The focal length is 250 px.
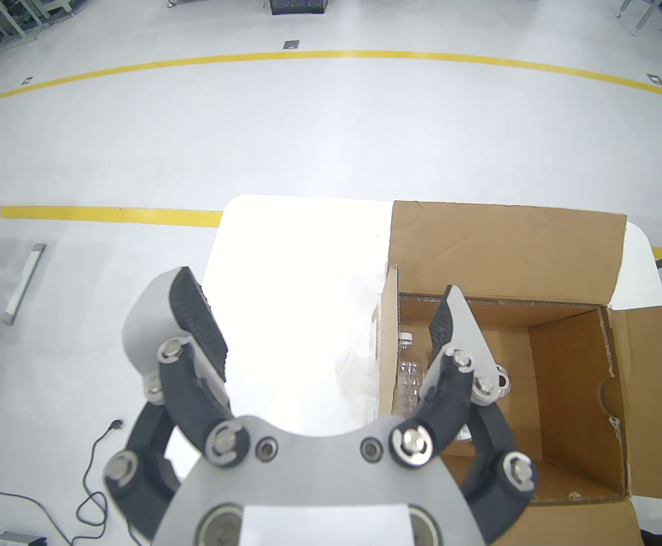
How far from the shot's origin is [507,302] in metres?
0.322

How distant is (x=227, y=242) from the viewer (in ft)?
1.840

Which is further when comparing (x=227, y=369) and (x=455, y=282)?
(x=227, y=369)

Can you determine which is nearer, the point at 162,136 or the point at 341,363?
the point at 341,363

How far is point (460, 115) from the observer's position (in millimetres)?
1480

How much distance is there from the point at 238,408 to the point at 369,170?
130.8 cm

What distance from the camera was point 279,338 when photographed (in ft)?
1.581

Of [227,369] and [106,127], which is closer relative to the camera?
[227,369]

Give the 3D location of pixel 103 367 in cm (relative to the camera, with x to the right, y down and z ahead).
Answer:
(-101.0, 42.3, 108.5)

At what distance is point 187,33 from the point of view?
6.540ft

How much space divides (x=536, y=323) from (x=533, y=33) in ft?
9.280

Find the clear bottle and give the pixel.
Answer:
(408, 373)

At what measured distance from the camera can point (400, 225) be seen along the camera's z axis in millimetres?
310

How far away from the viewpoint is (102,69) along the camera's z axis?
1.926 m

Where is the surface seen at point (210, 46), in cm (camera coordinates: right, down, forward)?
(-90.9, -187.1, 188.8)

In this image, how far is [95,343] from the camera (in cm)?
112.5

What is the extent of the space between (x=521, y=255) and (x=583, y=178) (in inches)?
65.56

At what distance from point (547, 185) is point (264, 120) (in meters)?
1.699
